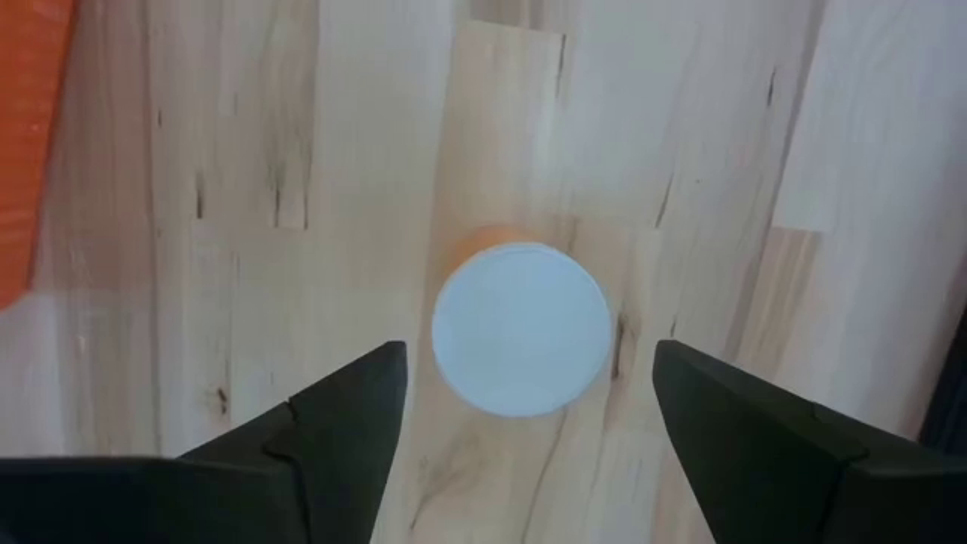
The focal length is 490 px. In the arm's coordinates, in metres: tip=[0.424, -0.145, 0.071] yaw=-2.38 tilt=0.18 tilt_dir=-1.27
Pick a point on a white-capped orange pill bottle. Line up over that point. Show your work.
White-capped orange pill bottle: pixel (520, 328)
Going straight down, the gripper lands at: (523, 340)
Error right in the image ≈ -0.001 m
Error up in the image ≈ 0.003 m
Image right, in the arm's axes = (cos(yaw), sin(yaw)) = (cos(-2.38), sin(-2.38)) = (-0.724, -0.690)
Image up, in the arm's axes = (-sin(yaw), cos(yaw)) = (0.690, -0.724)
Move = error right · image right + error up · image up = -0.001 · (-0.724, -0.690) + 0.003 · (0.690, -0.724) = (0.003, -0.001) m
New position = tip + move = (0.424, -0.145) + (0.003, -0.001) = (0.427, -0.146) m
Distance to move = √(0.003² + (-0.001)²) = 0.003 m
Lined up before the move (within 0.02 m)? 0.003 < 0.02, so yes
